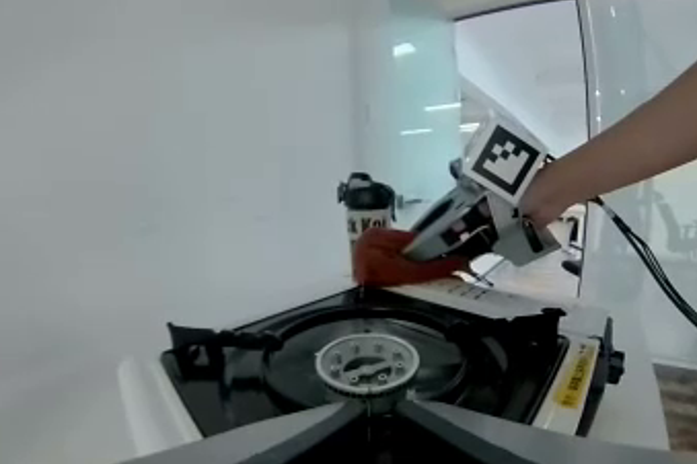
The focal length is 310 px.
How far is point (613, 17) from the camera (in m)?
1.33
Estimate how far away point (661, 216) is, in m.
1.46
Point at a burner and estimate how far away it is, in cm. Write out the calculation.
Pixel: (377, 362)
Edges: (315, 369), (417, 359)
Size in the image = √((417 − 315)² + (369 − 359)²) = 102 px
True size ≈ 6.5 cm
Distance from the camera = focal length × true size / size in the image = 310 × 6.5 / 102 = 19.8 cm
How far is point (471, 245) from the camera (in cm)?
34.1
